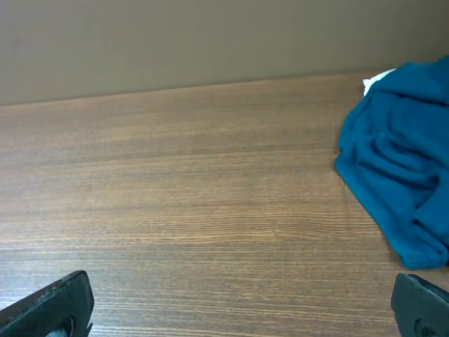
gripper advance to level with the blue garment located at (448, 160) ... 21.1 centimeters.
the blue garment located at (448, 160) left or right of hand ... Right.
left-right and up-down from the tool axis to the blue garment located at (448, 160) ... 19.4 centimeters to the right, 4.4 centimeters down.
